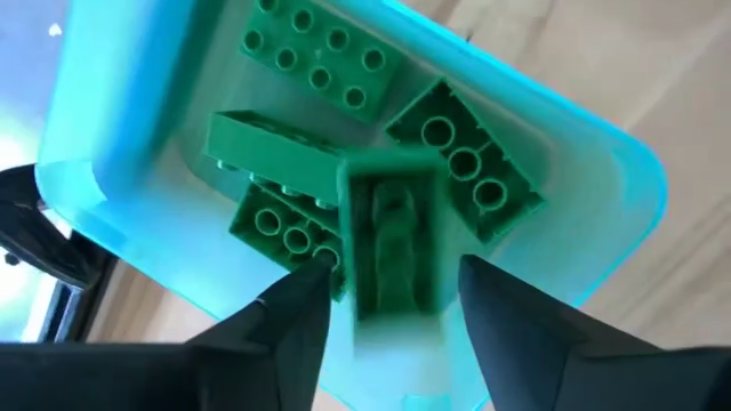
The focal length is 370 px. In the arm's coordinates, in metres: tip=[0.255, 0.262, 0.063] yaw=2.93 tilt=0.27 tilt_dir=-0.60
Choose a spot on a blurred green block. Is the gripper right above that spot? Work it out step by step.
Blurred green block: pixel (393, 257)
Spot straight below the gripper: (405, 264)
Error right in the image ≈ -0.004 m
Error up in the image ≈ 0.001 m
Image right, in the arm's axes = (cos(yaw), sin(yaw)) = (cos(2.93), sin(2.93)) = (-0.978, 0.210)
Image up, in the arm's axes = (-sin(yaw), cos(yaw)) = (-0.210, -0.978)
Move = error right × image right + error up × image up = -0.004 × (-0.978, 0.210) + 0.001 × (-0.210, -0.978) = (0.004, -0.002) m
Goal = tip + move = (0.255, 0.262) + (0.004, -0.002) = (0.259, 0.260) m
Distance to move = √(0.004² + (-0.002)²) = 0.004 m
Lined up (within 0.02 m)? 0.004 < 0.02, so yes
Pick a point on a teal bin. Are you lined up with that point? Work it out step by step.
Teal bin: pixel (594, 182)
Spot straight below the gripper: (405, 264)
Error right in the image ≈ 0.071 m
Error up in the image ≈ 0.017 m
Image right, in the arm's axes = (cos(yaw), sin(yaw)) = (cos(2.93), sin(2.93)) = (-0.978, 0.210)
Image up, in the arm's axes = (-sin(yaw), cos(yaw)) = (-0.210, -0.978)
Move = error right × image right + error up × image up = 0.071 × (-0.978, 0.210) + 0.017 × (-0.210, -0.978) = (-0.073, -0.002) m
Goal = tip + move = (0.255, 0.262) + (-0.073, -0.002) = (0.182, 0.260) m
Distance to move = √((-0.073)² + (-0.002)²) = 0.073 m
Lined up (within 0.02 m)? 0.073 ≥ 0.02, so no
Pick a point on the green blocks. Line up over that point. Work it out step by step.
Green blocks: pixel (320, 57)
Spot straight below the gripper: (405, 264)
Error right in the image ≈ -0.043 m
Error up in the image ≈ 0.067 m
Image right, in the arm's axes = (cos(yaw), sin(yaw)) = (cos(2.93), sin(2.93)) = (-0.978, 0.210)
Image up, in the arm's axes = (-sin(yaw), cos(yaw)) = (-0.210, -0.978)
Move = error right × image right + error up × image up = -0.043 × (-0.978, 0.210) + 0.067 × (-0.210, -0.978) = (0.028, -0.075) m
Goal = tip + move = (0.255, 0.262) + (0.028, -0.075) = (0.283, 0.187) m
Distance to move = √(0.028² + (-0.075)²) = 0.080 m
Lined up before the move (within 0.02 m)? 0.080 ≥ 0.02, so no
